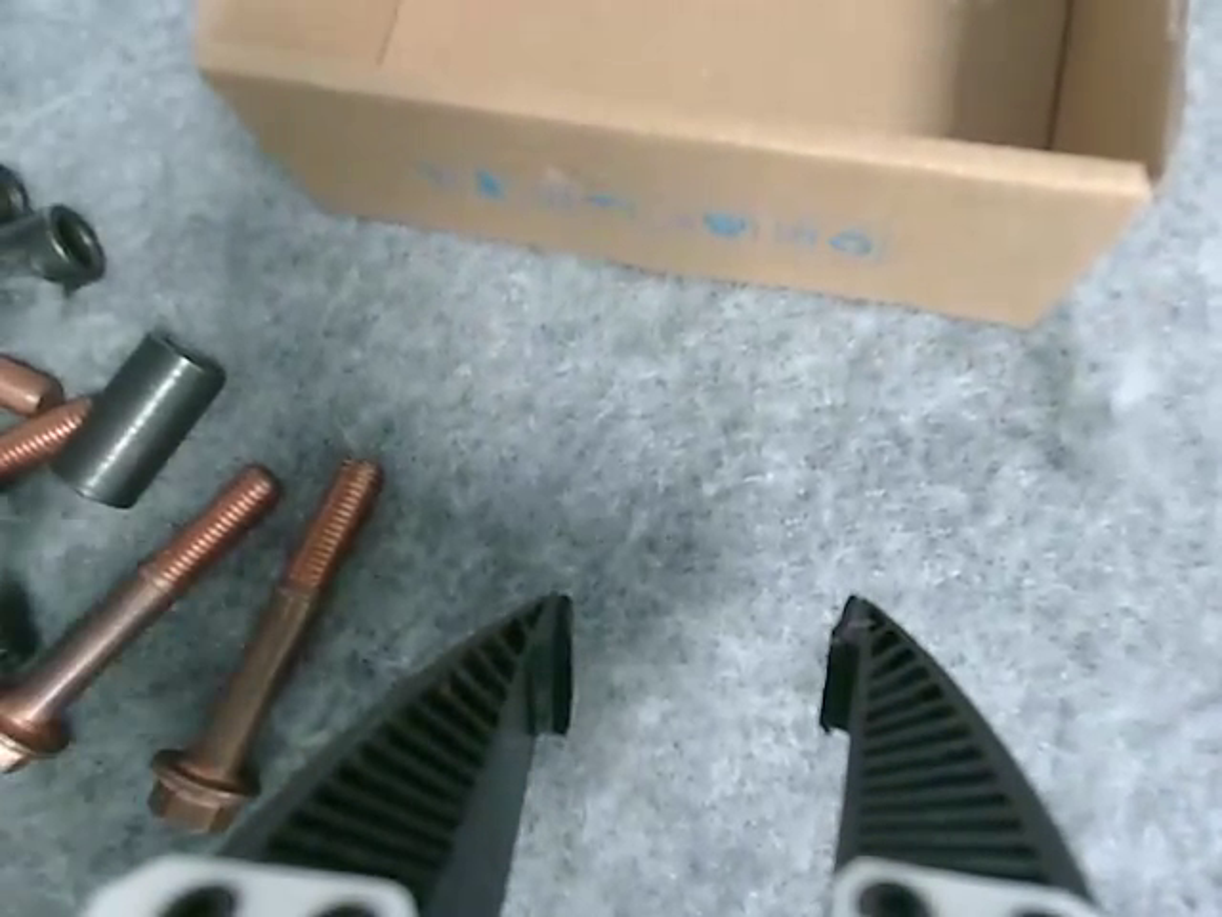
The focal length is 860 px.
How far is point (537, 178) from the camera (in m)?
0.153
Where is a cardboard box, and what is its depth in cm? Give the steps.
Location: (671, 191)
Edge pixels: (277, 162), (1165, 162)
Apparent span = 1165 - 277 = 888 px
Physical span ~ 15.4 cm
Depth = focal length * physical span / apparent span = 860 * 15.4 / 888 = 14.9 cm
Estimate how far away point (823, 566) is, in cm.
16.4
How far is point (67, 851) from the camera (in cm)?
16.8
